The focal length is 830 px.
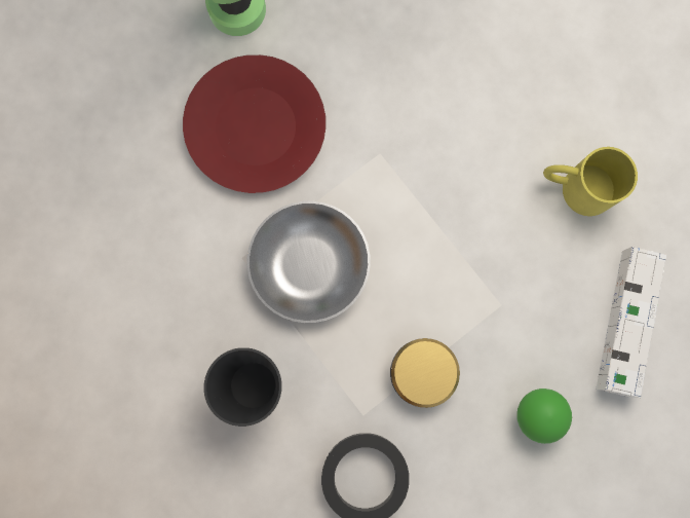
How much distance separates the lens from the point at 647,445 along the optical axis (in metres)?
1.045

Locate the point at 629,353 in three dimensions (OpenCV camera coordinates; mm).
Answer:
(353, 116, 1022)

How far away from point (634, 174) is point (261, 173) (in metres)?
0.468

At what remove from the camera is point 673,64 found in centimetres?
111.4

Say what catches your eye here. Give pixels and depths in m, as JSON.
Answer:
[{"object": "cup", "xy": [242, 386], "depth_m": 1.052}, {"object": "ball", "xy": [544, 415], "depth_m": 0.986}, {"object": "box", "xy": [631, 322], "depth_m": 1.027}]

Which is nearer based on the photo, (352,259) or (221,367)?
(221,367)

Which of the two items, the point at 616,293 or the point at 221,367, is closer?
the point at 221,367

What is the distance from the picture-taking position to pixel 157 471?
1.042 metres

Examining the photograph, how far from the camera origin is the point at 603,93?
1109 mm

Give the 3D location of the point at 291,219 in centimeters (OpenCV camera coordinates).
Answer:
(-6.9, -5.1, 107.0)

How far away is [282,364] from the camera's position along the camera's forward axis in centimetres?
105.9

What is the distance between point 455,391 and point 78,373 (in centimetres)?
47.4

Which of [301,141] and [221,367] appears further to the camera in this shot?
[301,141]

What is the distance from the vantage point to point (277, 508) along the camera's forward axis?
1.035 meters

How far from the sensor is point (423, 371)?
3.356 ft

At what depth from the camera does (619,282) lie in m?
1.058

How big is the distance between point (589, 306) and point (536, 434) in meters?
0.188

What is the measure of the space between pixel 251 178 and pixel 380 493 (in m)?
0.431
